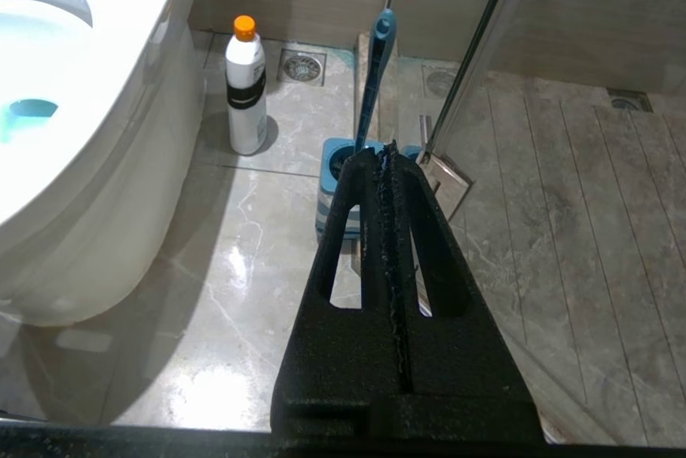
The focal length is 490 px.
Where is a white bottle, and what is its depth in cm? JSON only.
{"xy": [244, 50], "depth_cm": 67.6}
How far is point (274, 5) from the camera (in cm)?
95.4
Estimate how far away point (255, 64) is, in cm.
68.1
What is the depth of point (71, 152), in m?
0.384
